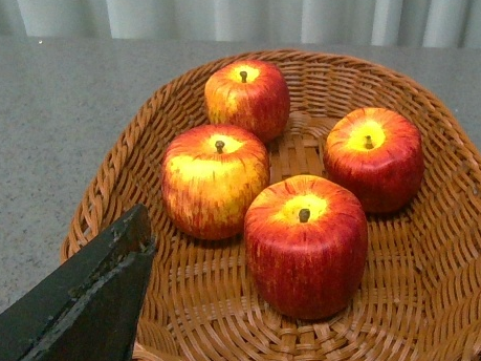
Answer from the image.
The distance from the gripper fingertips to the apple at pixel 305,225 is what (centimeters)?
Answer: Looks like 10.8 centimeters.
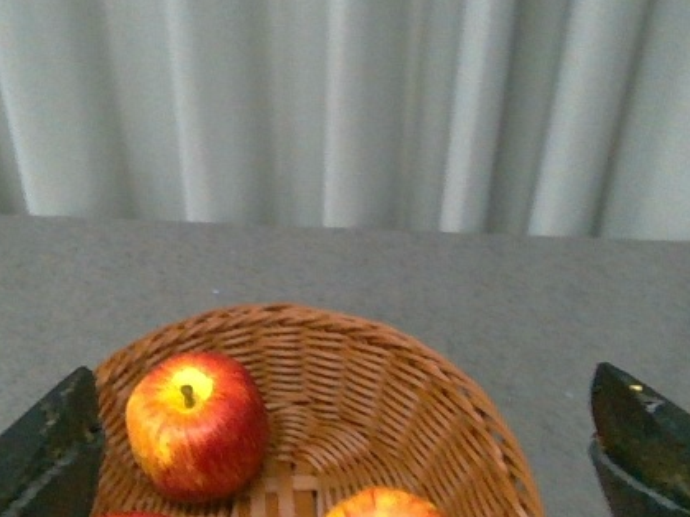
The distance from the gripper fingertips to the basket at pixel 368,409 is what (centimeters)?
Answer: Looks like 29.4 centimeters.
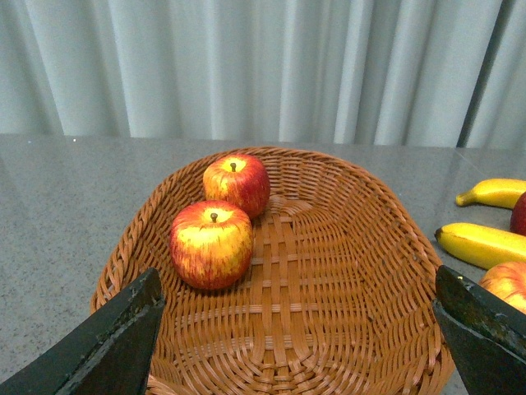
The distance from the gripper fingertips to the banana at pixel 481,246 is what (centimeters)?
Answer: Looks like 29.8 centimeters.
